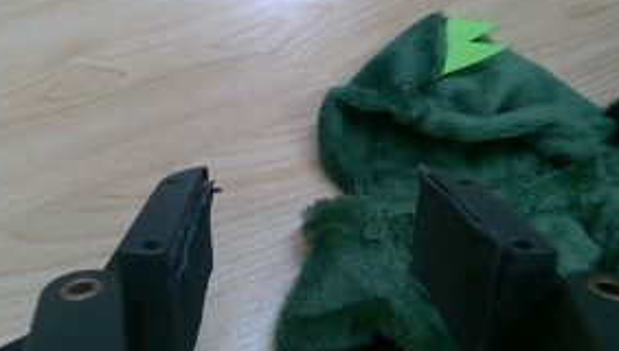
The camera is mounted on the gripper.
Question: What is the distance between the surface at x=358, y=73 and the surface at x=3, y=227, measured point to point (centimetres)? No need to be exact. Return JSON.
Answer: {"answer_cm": 14}

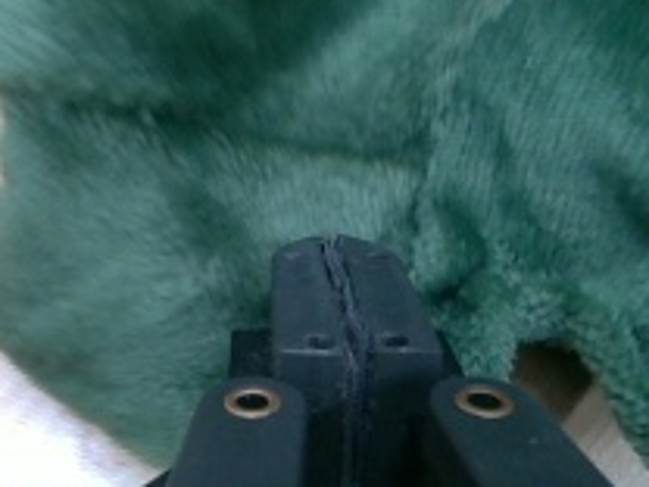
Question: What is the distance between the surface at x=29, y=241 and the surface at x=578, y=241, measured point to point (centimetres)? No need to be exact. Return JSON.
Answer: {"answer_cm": 8}

